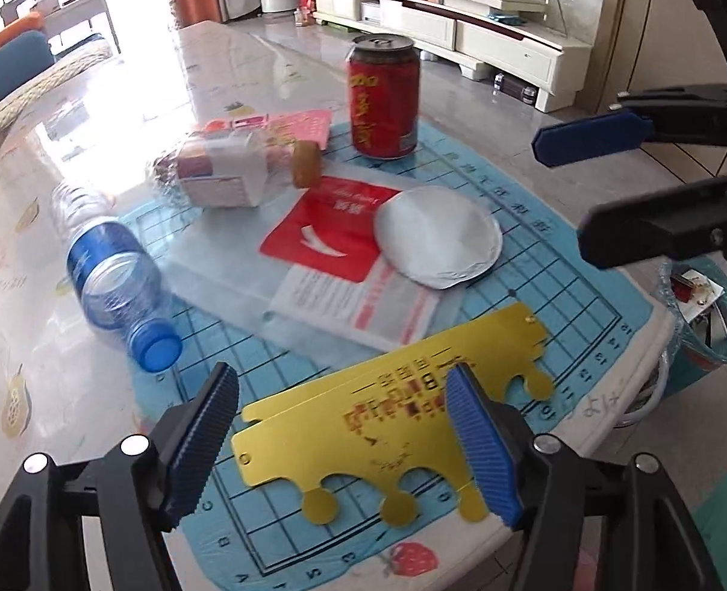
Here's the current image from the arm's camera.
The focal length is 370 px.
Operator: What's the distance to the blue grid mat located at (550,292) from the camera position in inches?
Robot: 9.2 in.
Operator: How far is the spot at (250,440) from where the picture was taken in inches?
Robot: 7.0 in.
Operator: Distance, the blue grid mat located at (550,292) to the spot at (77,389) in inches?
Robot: 12.9 in.
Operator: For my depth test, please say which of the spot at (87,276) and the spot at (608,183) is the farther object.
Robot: The spot at (608,183).
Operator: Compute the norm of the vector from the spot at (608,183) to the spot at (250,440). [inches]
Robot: 49.5 in.
